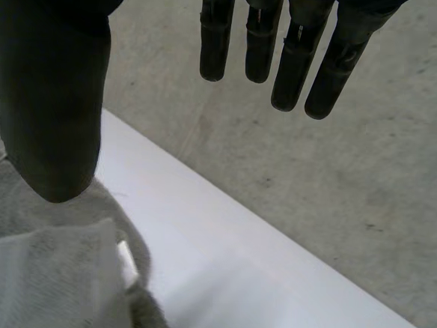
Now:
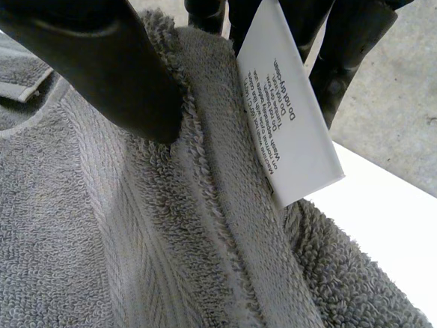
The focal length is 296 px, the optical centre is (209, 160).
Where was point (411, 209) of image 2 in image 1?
[352, 313]
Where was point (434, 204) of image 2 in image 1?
[375, 307]
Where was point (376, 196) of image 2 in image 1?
[320, 299]
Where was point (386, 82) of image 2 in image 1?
[331, 188]
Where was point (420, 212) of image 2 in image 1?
[360, 316]
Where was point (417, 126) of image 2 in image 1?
[358, 230]
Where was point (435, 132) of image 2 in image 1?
[373, 238]
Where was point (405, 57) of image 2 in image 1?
[345, 169]
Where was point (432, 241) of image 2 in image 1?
out of view
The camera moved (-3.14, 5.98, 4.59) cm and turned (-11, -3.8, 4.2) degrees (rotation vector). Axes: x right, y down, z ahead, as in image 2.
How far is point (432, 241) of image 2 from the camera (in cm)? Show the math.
Match in image 1: out of view, so can't triangulate
Depth ~ 39.6 cm
